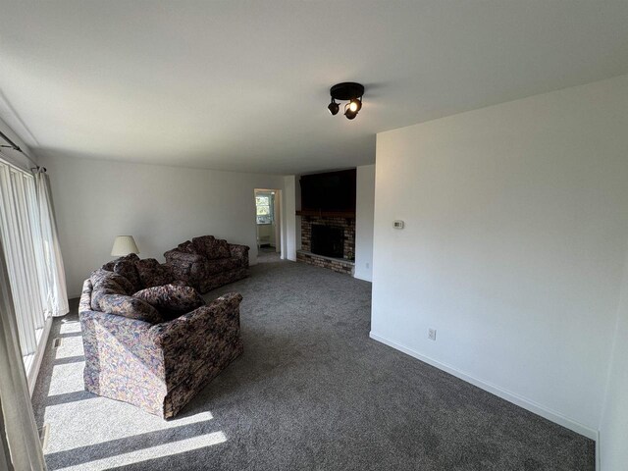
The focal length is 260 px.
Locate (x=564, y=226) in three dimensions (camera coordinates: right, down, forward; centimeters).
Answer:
(183, -7, 187)

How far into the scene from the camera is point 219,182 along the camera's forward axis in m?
6.11

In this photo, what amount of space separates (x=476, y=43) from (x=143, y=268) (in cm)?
423

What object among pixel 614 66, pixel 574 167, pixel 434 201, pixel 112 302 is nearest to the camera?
pixel 614 66

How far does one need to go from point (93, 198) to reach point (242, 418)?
4646 millimetres

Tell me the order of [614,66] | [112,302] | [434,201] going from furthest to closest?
[434,201]
[112,302]
[614,66]

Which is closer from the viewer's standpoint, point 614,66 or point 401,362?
point 614,66

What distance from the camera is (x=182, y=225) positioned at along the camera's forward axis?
559 cm

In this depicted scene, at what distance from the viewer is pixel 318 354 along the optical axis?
2.85 m

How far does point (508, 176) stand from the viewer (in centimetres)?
209

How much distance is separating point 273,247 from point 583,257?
8.33 meters

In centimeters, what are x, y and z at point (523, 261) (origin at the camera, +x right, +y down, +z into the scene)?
(169, 21, 207)

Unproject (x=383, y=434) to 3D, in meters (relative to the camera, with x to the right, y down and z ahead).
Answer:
(0.50, 1.45, 1.87)

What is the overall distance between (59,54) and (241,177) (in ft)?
17.2

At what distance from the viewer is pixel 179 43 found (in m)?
1.25

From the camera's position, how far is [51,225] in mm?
3613

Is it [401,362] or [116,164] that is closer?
[401,362]

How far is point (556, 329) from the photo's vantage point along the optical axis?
195 centimetres

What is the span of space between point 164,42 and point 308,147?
2455mm

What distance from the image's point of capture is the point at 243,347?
296cm

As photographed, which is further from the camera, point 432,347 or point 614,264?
point 432,347

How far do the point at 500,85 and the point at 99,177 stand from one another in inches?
228

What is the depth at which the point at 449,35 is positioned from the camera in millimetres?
1194
